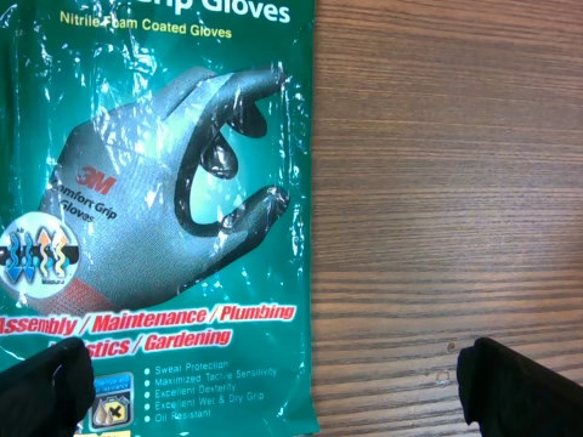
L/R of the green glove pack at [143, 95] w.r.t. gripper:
Left.
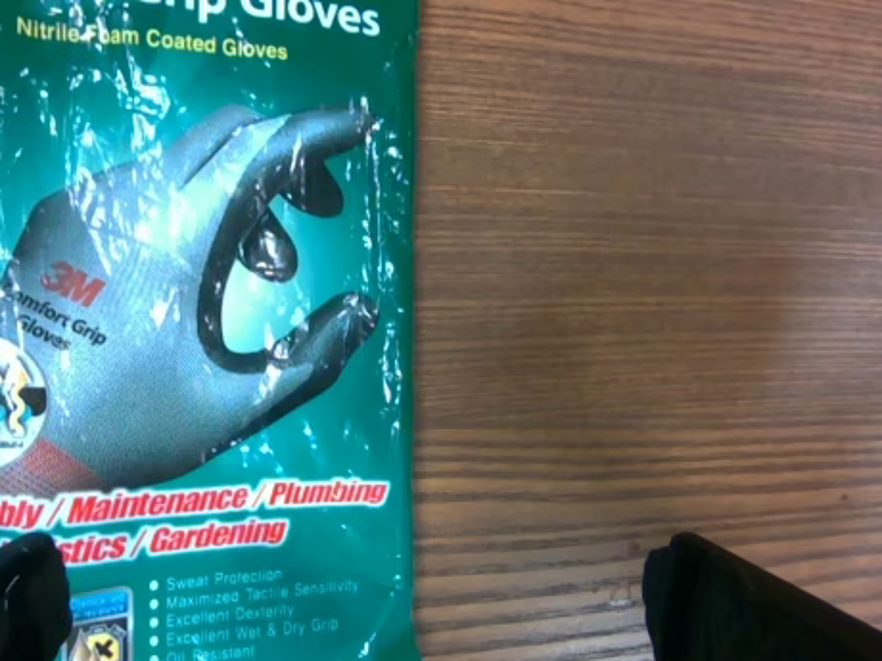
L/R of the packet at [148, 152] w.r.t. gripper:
Left.
